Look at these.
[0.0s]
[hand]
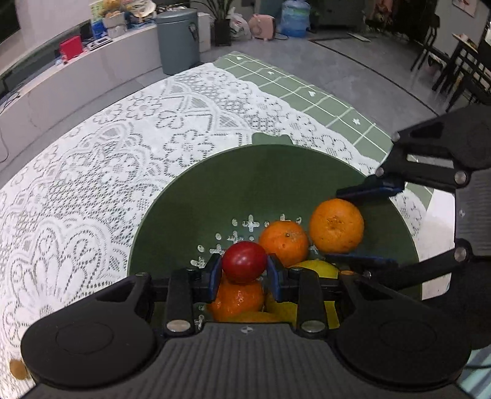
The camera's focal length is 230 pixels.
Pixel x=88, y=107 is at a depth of 41.1 in.
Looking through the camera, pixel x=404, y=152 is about 4.8 in away.
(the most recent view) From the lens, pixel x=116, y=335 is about 1.9 in away.
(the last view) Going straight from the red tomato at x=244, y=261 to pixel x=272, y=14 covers 99.1 in.
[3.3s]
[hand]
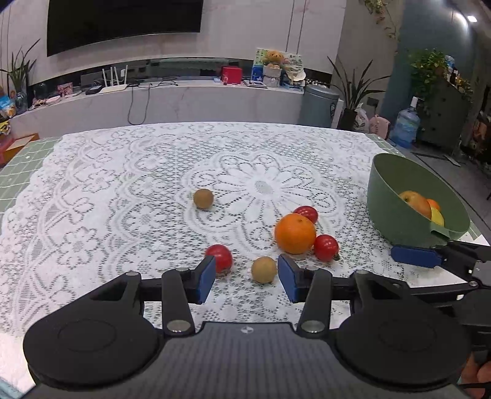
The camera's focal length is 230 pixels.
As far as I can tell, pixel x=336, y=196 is 14.3 in from the camera.
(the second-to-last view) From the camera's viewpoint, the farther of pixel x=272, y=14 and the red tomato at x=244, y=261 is pixel x=272, y=14.
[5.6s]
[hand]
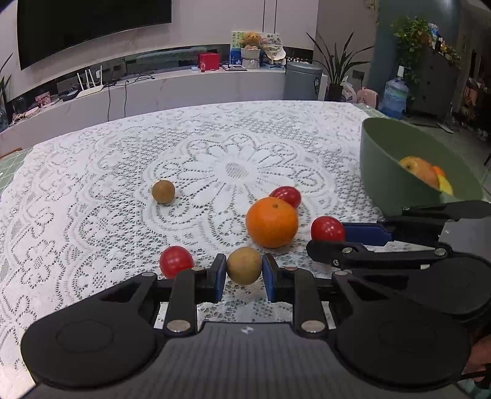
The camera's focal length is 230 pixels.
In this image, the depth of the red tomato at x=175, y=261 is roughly 6.7 in.
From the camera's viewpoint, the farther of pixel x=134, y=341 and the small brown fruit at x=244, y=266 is the small brown fruit at x=244, y=266.
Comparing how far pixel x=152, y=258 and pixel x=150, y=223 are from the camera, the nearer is pixel x=152, y=258.
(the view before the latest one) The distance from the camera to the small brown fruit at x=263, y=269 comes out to 8.5 in.
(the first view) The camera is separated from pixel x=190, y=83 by 14.9 in.
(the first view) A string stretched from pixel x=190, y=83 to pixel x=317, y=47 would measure 72.6 in.
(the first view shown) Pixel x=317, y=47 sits 63.4 in from the camera.
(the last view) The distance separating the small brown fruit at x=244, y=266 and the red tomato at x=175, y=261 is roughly 2.3 in.
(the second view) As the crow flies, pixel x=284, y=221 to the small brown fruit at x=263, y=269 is 2.4 in.
